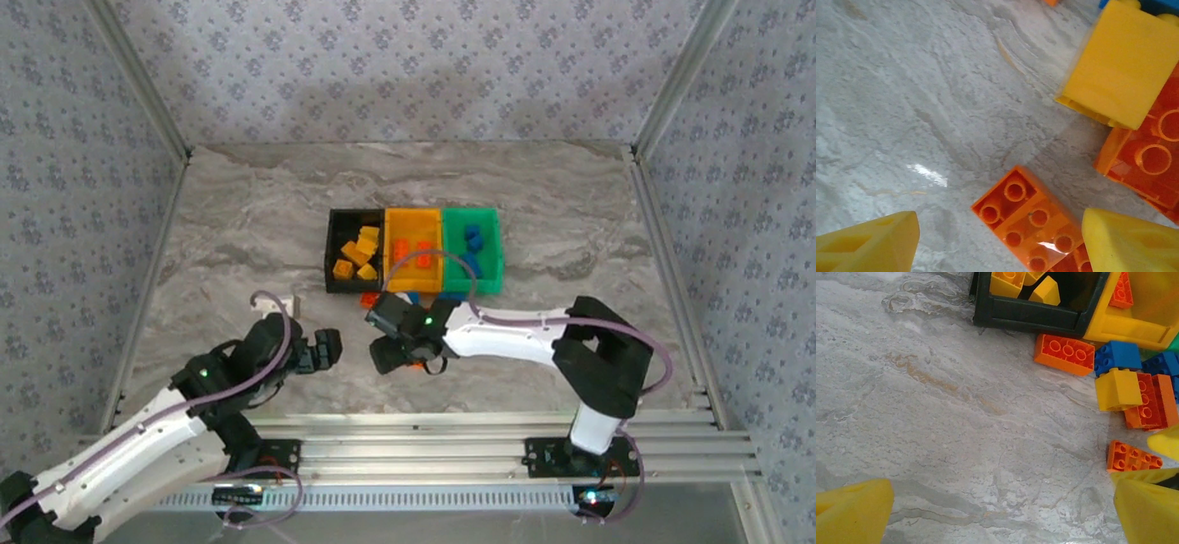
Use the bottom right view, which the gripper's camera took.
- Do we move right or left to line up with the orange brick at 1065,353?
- right
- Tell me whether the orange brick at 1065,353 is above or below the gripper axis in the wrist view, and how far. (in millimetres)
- up 22 mm
